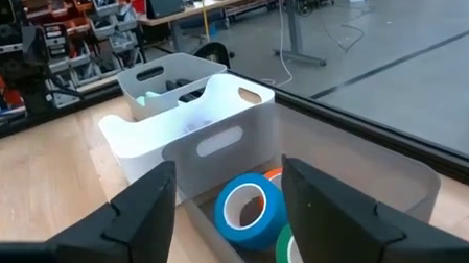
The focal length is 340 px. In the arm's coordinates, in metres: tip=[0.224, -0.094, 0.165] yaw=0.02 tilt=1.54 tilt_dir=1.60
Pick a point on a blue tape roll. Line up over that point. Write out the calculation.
Blue tape roll: pixel (255, 236)
Going straight down, the gripper lands: below the picture
Offset right in the picture ≈ 0.006 m
Offset up in the picture ≈ 0.117 m
Picture right, in the arm's axes = (cos(yaw), sin(yaw)) = (cos(0.02), sin(0.02)) = (1.000, 0.020)
Picture up, in the arm's axes = (-sin(yaw), cos(yaw)) = (-0.020, 1.000)
Move = offset right * picture right + offset up * picture up = 0.006 * (1.000, 0.020) + 0.117 * (-0.020, 1.000) = (0.004, 0.117) m
Goal = tip + move = (0.224, -0.094) + (0.004, 0.117) = (0.228, 0.023) m
Length of the move = sqrt(0.004^2 + 0.117^2) = 0.117 m
Lined up already (within 0.02 m)? 0.117 >= 0.02, so no
